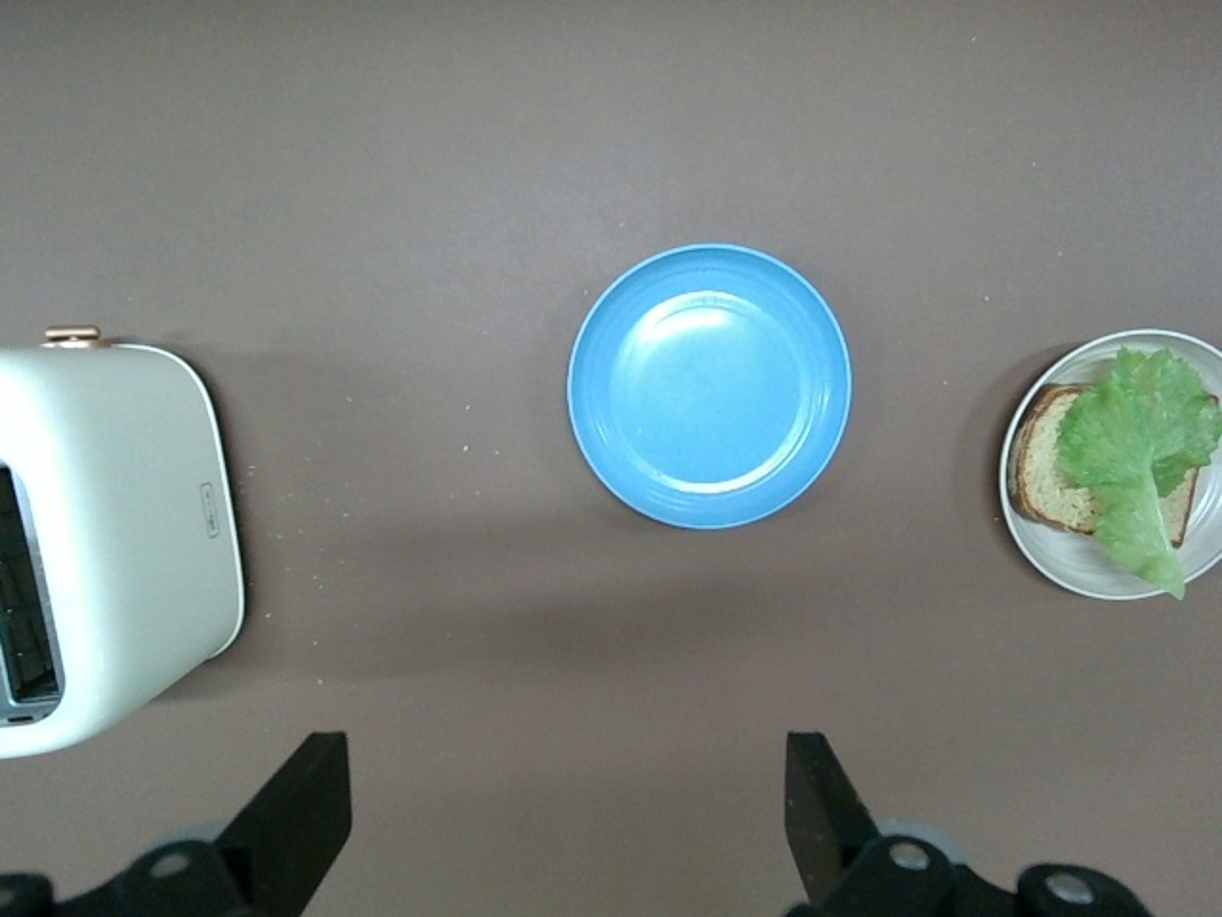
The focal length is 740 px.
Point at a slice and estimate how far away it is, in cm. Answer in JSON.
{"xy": [1045, 497], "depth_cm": 53.6}
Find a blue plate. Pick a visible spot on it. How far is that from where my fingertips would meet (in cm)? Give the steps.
Where the fingertips would meet: pixel (571, 747), depth ≈ 16.4 cm
Blue plate: pixel (711, 377), depth ≈ 53.5 cm
Ahead = object depth − fingertip depth = 53.5 − 16.4 = 37.1 cm
Right of the fingertips ≈ 7.8 cm
Down from the fingertips ≈ -12.7 cm
Straight-line distance = √(ahead² + right² + down²) = √(37.1² + 7.8² + (-12.7)²) = 40.0 cm
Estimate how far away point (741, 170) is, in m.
0.523
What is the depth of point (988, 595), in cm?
57.1
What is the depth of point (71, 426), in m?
0.388
